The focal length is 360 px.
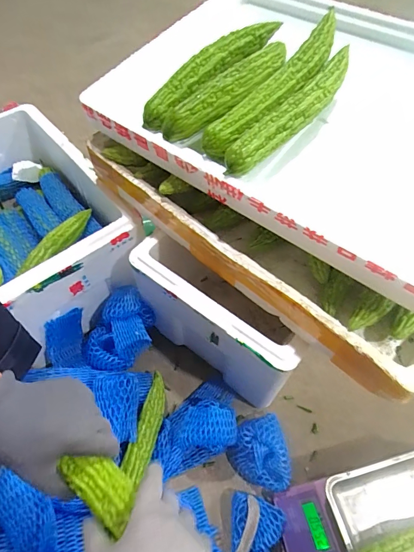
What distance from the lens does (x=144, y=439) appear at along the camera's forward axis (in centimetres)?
56.2

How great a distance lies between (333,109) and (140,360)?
0.547m

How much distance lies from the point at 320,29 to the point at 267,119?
0.198 metres

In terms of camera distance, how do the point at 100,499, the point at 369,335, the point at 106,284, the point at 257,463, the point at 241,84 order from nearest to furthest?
1. the point at 100,499
2. the point at 369,335
3. the point at 241,84
4. the point at 257,463
5. the point at 106,284

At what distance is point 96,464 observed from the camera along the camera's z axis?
342mm

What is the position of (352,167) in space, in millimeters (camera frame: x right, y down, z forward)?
(230, -172, 563)

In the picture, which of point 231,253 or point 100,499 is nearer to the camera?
point 100,499

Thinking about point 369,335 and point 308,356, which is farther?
point 308,356

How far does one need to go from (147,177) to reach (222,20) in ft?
1.301

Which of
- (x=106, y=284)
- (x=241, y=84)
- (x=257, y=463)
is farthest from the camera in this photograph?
(x=106, y=284)

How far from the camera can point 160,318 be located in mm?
646

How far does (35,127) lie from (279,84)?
486mm

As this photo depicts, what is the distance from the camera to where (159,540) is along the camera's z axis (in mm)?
283

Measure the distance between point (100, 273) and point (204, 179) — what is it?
26.0 centimetres

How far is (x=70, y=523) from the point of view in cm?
51.6

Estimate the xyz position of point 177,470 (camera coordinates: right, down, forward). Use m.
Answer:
(-0.048, 0.322, 0.590)

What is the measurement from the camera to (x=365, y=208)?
58.8 centimetres

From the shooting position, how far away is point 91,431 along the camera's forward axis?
0.339 m

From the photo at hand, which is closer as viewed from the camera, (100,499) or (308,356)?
(100,499)

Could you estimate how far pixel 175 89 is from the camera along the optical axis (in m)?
0.498

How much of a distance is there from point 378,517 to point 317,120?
55.4 centimetres

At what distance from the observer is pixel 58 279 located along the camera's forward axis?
0.547 m

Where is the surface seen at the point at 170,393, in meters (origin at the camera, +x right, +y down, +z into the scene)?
(-0.067, 0.218, 0.660)
